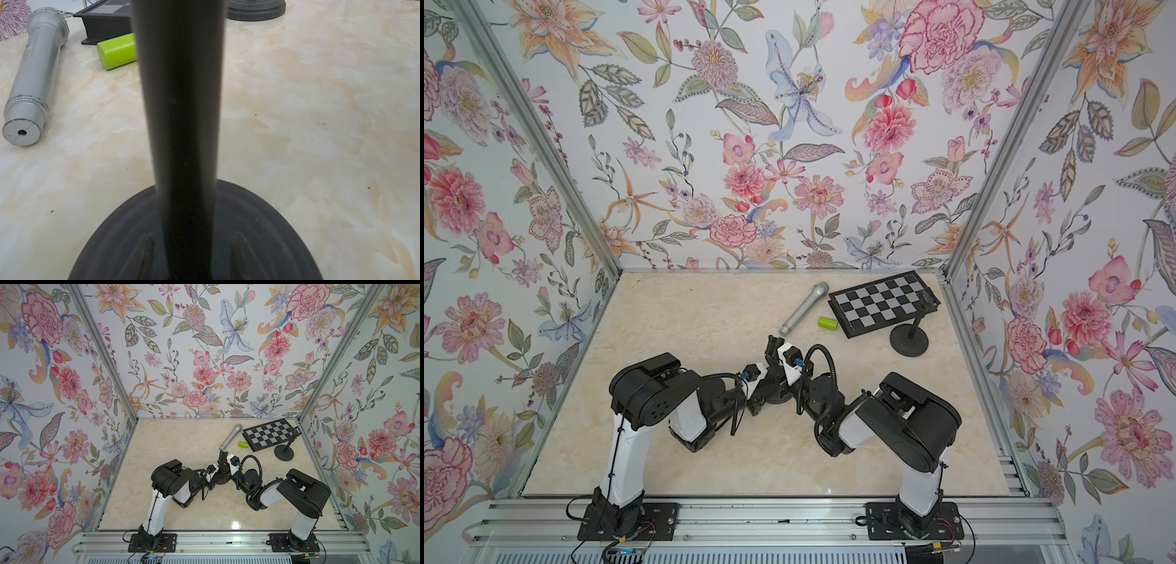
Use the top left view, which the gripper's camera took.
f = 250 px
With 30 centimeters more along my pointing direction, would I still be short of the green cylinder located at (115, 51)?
Nope
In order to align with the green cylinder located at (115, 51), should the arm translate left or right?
Left
